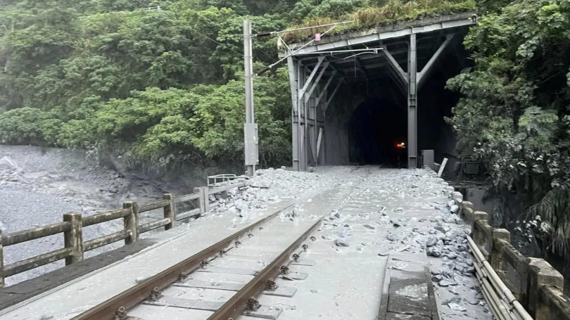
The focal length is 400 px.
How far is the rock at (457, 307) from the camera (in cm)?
394.9
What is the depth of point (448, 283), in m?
4.54
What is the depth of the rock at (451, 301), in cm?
410.2
